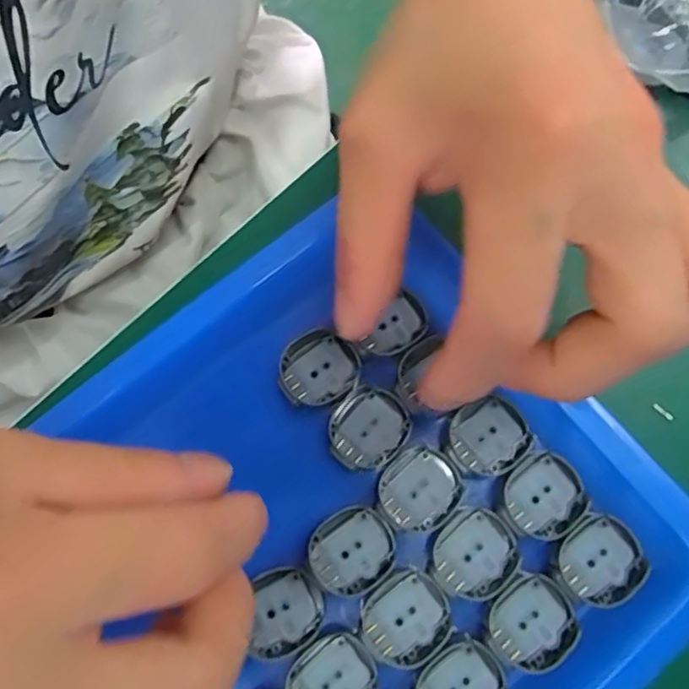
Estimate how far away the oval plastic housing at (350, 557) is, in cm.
20.0
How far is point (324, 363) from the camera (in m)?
0.213
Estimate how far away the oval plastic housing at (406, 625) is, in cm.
19.4
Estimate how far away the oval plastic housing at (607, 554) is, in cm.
19.6
